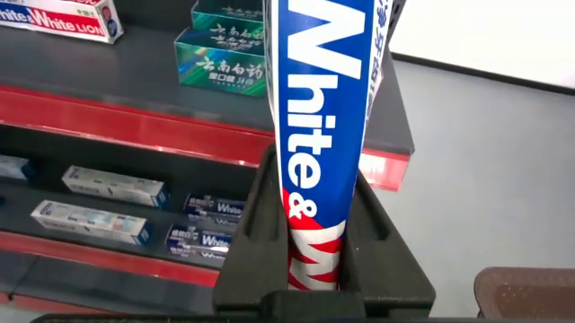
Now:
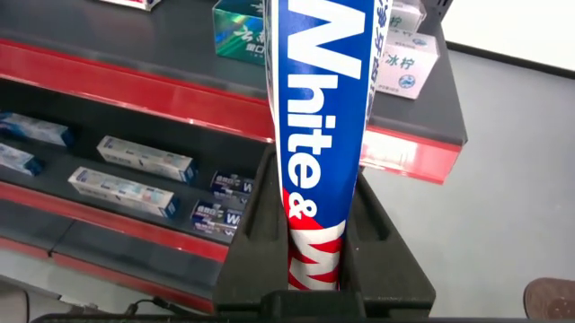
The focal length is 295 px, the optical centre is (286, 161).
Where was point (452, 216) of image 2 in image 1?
[422, 219]
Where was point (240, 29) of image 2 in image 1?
[202, 59]
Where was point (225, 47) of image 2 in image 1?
[188, 76]
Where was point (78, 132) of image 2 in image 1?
[40, 165]
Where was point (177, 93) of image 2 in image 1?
[143, 123]
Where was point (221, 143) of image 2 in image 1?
[192, 165]
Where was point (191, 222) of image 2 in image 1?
[166, 247]
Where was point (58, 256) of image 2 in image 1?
[20, 298]
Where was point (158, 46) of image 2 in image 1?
[123, 78]
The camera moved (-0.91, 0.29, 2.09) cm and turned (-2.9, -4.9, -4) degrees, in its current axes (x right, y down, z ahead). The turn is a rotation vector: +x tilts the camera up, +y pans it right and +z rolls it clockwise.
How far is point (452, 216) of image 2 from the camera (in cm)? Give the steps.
In image 1: (422, 219)
Lens distortion: small
Corrected for the turn = (422, 219) rotated by (2.9, 4.9, 4) degrees = (448, 216)
Parallax in x = 448 - 452 = -4 px, too small to triangulate
Estimated depth ≈ 139.0 cm
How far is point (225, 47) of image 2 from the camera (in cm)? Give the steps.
In image 1: (188, 76)
Lens distortion: small
Corrected for the turn = (188, 76) rotated by (2.9, 4.9, 4) degrees = (221, 56)
Parallax in y = 56 - 47 = 9 px, too small to triangulate
Estimated depth ≈ 31.0 cm
